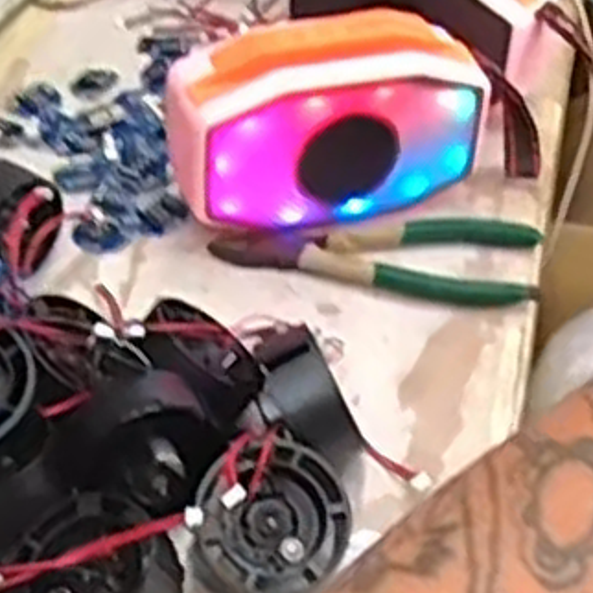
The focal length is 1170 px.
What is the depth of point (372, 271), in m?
0.542
